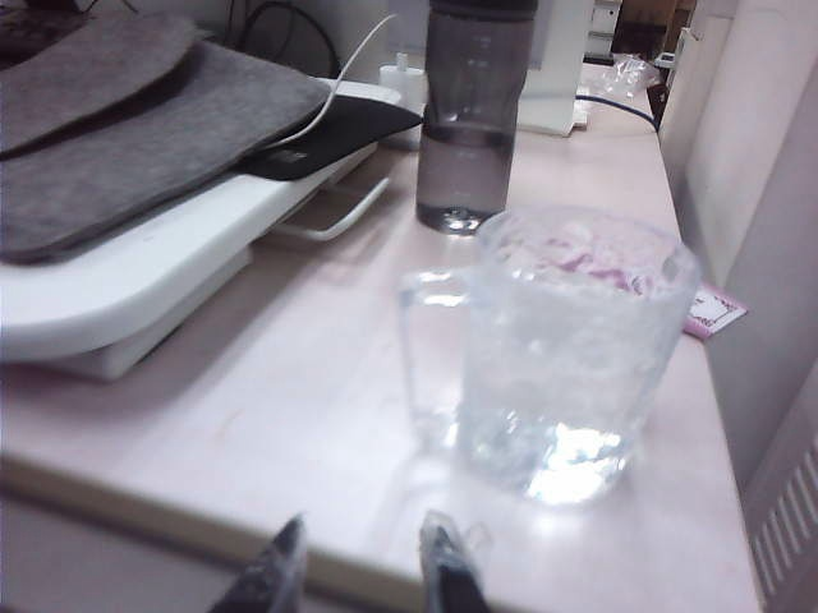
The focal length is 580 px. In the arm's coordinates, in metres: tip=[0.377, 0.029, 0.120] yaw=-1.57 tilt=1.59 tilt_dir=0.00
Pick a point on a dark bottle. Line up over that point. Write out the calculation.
Dark bottle: at (478, 41)
Going straight down, the gripper lands: below the image
Gap right in the image ≈ 0.040 m
Gap up in the image ≈ 0.333 m
Image right, in the arm's axes = (cos(yaw), sin(yaw)) = (cos(-1.57), sin(-1.57)) = (0.001, -1.000)
Image up, in the arm's axes = (-sin(yaw), cos(yaw)) = (1.000, 0.001)
Move = gap right · image right + gap up · image up = 0.040 · (0.001, -1.000) + 0.333 · (1.000, 0.001) = (0.333, -0.040) m
Target = tip + move = (0.377, 0.029) + (0.333, -0.040) = (0.710, -0.011) m
Length of the move = √(0.333² + (-0.040)²) = 0.335 m
Already lined up (within 0.02 m)? 0.335 ≥ 0.02, so no
